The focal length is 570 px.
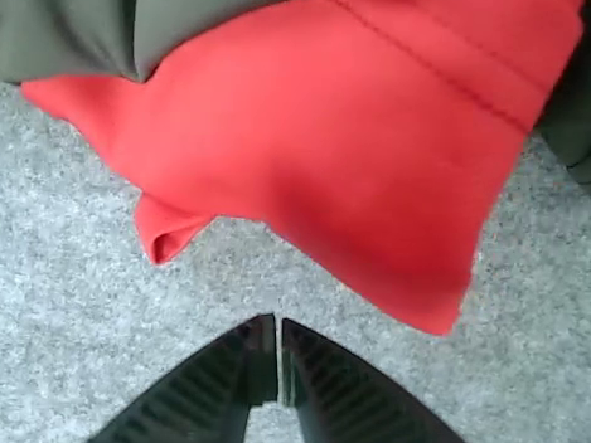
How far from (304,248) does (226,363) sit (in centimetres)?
3.3

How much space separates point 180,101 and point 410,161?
5.7 cm

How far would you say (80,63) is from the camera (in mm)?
149

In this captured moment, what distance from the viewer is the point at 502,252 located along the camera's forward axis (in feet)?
0.622

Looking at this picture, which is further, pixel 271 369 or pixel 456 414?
pixel 456 414

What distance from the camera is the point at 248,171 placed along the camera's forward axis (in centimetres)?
12.1

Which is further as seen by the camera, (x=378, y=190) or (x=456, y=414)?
(x=456, y=414)

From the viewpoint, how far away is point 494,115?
0.093 meters

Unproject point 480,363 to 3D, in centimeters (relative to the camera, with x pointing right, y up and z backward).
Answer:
(6.7, -5.1, -20.2)

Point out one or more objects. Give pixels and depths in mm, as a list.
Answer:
- red shirt [337,171]: 110 mm

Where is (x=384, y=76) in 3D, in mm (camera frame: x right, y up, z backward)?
(16, 25, -100)

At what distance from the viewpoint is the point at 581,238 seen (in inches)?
7.31

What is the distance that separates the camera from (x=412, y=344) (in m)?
0.203

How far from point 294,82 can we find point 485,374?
0.143 m

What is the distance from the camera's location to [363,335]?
0.204 meters

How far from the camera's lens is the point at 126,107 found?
0.511 feet

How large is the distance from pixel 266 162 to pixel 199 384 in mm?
46

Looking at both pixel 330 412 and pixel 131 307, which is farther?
pixel 131 307
